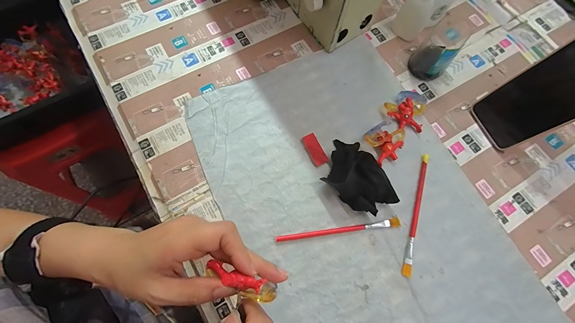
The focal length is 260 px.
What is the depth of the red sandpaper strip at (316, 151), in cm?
34.2
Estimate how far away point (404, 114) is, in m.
0.345
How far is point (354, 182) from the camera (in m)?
0.302
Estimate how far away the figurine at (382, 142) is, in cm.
33.9
